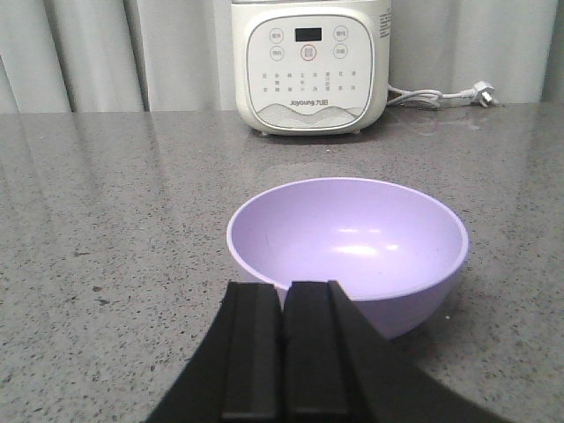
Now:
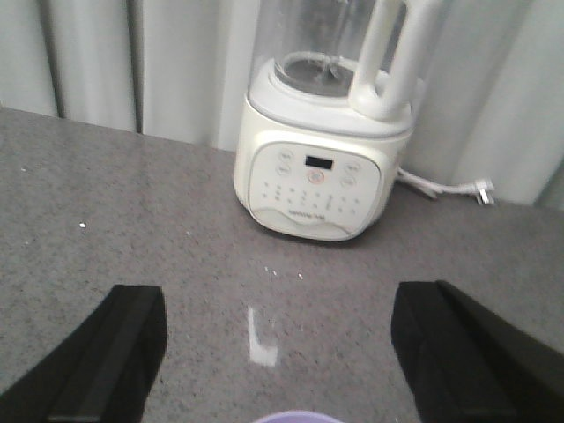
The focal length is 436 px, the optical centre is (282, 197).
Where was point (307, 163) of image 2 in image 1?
[297, 38]
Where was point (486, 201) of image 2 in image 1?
[488, 99]
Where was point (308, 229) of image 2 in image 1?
[314, 119]
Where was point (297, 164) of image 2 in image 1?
[288, 42]
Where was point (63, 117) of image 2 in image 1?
[74, 112]
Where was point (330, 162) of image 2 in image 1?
[319, 31]
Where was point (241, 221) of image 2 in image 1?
[249, 140]
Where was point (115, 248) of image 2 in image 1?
[128, 166]
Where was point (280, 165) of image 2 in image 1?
[273, 48]
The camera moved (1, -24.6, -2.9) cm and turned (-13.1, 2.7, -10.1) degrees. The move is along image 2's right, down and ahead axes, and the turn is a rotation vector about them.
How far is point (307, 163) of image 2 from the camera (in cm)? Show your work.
Match in image 1: (297, 38)
Lens distortion: small
With the camera's turn undone = (297, 38) rotated by (13.1, -2.7, 10.1) degrees = (317, -82)
Disparity in y = -82 − 163 = -245 px
Pixels from centre = -82 − 197 = -279 px
Depth = (focal length × move down − pixels from centre × move ahead) / disparity = (436 × (-24.6) − (-279) × (-2.9)) / (-245) = (-10725.6 − 809.1) / (-245) = -11534.7 / (-245) = 47.1 cm
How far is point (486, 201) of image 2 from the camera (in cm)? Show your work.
Match in image 1: (488, 99)
Lens distortion: small
With the camera's turn undone = (488, 99) rotated by (13.1, -2.7, 10.1) degrees = (501, 30)
Disparity in y = 30 − 201 = -171 px
Pixels from centre = 30 − 197 = -167 px
Depth = (focal length × move down − pixels from centre × move ahead) / disparity = (436 × (-24.6) − (-167) × (-2.9)) / (-171) = (-10725.6 − 484.3) / (-171) = -11209.9 / (-171) = 65.6 cm
